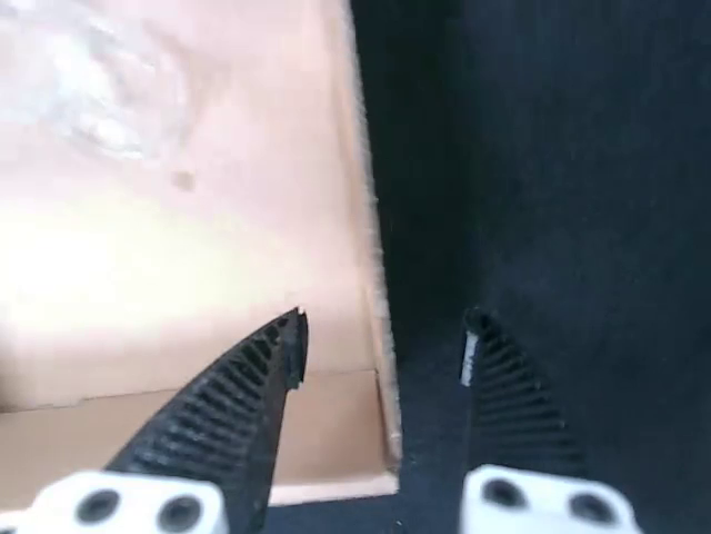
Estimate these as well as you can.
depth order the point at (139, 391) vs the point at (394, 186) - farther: The point at (139, 391)
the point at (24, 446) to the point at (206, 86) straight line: 12.7 centimetres
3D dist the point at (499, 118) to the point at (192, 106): 9.2 centimetres
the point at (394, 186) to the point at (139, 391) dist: 11.5 centimetres
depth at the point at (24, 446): 16.1 centimetres
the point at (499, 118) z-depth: 14.8 centimetres
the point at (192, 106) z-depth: 15.4 centimetres
